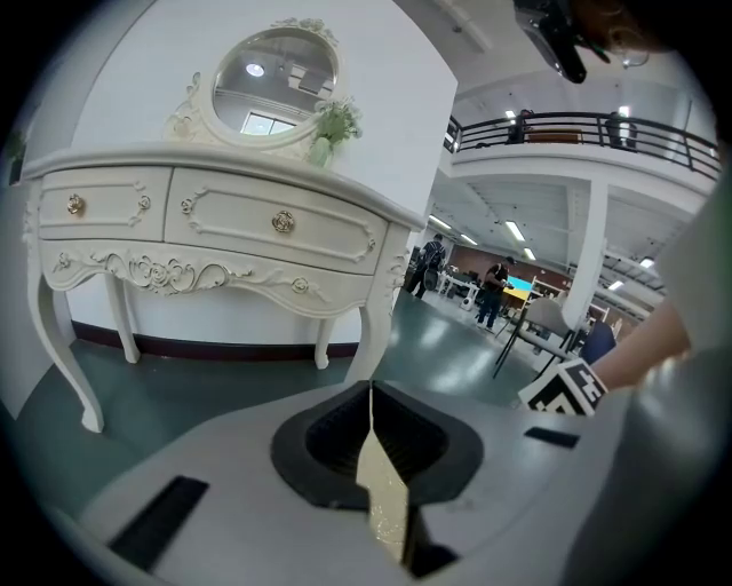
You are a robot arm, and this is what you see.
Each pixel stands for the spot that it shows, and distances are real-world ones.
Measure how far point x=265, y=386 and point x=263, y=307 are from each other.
About 35.6cm

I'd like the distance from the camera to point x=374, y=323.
About 42.5cm

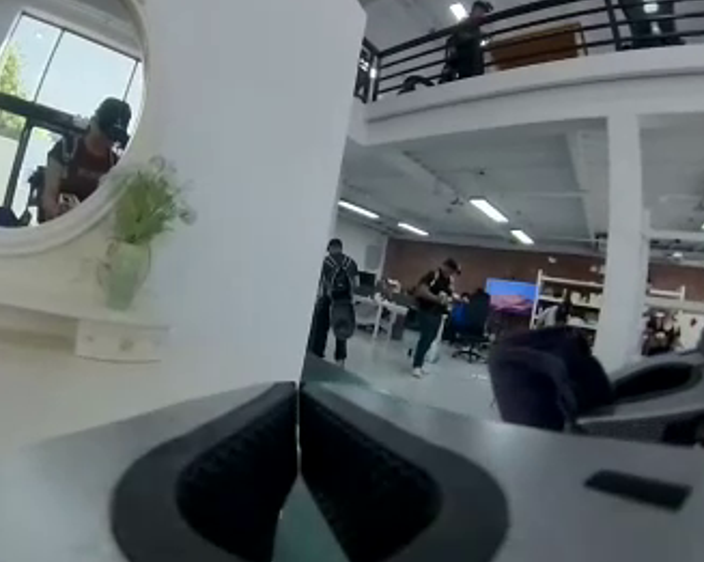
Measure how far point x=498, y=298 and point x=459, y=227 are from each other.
About 155.9cm

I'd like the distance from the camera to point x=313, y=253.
About 105.7cm

